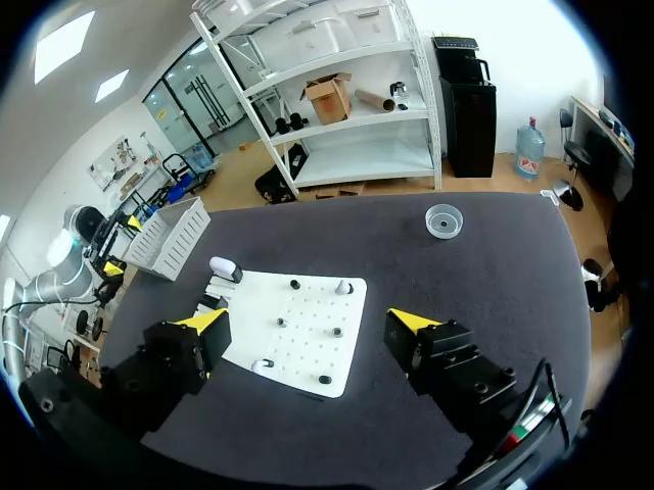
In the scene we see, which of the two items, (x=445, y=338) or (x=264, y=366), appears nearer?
(x=445, y=338)

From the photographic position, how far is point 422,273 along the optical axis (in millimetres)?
261

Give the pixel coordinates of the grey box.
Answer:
[169, 235]

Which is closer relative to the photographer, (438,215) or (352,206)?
(438,215)

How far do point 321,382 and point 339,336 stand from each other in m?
0.063

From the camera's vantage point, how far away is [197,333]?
72mm

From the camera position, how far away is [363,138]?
171.7 centimetres

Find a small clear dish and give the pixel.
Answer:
[445, 218]

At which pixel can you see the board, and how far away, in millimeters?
(308,348), 247 millimeters

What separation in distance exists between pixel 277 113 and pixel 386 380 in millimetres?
3396

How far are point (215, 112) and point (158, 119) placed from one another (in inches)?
58.21

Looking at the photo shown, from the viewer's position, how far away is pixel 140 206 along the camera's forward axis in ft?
9.412

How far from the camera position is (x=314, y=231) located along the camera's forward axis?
38.6 centimetres

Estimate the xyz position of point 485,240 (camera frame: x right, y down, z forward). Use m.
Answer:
(0.253, 0.003, 0.246)

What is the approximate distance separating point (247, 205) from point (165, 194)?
8.532 feet

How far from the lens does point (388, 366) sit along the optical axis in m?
0.202

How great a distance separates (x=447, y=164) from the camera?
1.437m

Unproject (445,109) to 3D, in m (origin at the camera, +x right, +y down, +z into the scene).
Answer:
(0.978, -0.966, 1.188)

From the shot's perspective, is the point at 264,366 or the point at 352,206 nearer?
the point at 264,366

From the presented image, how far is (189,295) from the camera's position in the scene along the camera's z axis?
40.1cm
